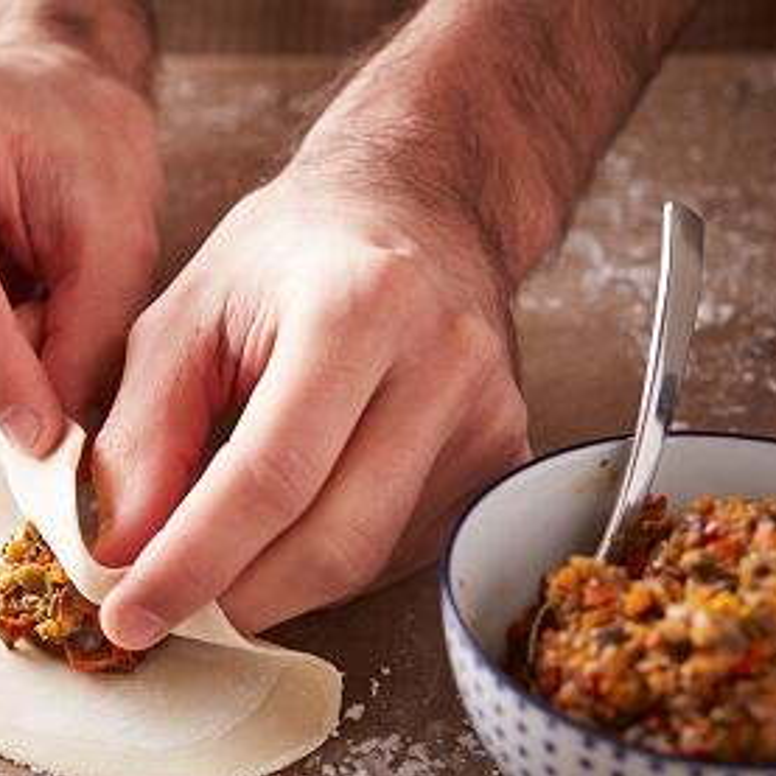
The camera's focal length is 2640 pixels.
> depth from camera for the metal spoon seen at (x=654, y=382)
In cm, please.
59.2
